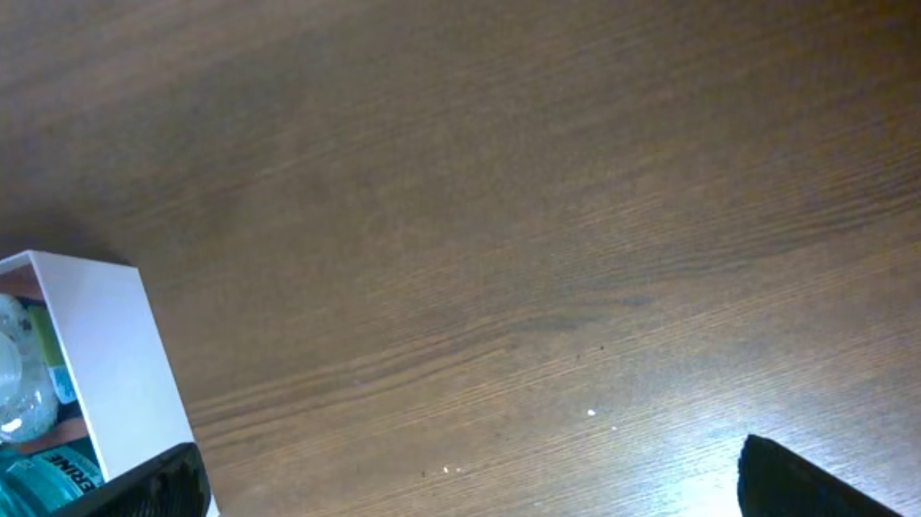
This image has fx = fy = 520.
### hmm, the bottle seen at (2, 381)... left of my hand or right?
Left

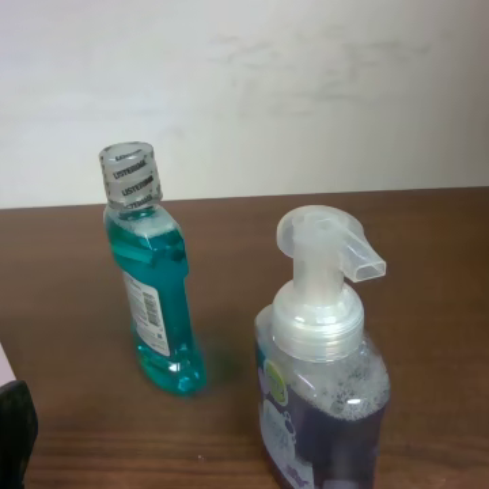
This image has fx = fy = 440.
### hmm, the bottle seen at (323, 375)... left of my hand or right?
Right

